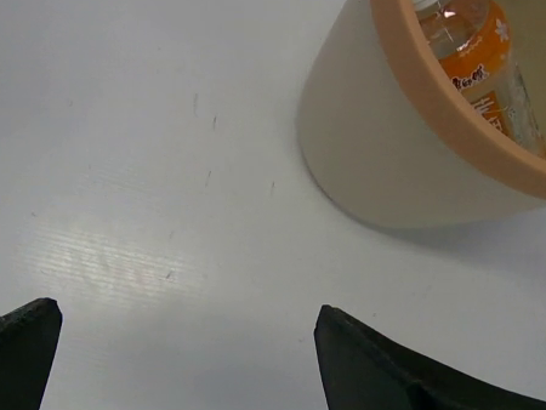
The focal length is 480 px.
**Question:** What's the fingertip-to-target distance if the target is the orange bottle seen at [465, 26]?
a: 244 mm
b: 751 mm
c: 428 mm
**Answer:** a: 244 mm

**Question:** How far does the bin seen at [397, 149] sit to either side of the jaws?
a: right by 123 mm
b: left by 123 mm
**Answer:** a: right by 123 mm

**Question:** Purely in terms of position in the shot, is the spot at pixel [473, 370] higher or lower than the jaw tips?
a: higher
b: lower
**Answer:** b: lower

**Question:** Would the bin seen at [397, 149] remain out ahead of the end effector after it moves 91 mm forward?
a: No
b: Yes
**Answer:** b: Yes

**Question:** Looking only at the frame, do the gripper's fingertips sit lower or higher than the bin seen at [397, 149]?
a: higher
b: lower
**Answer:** b: lower

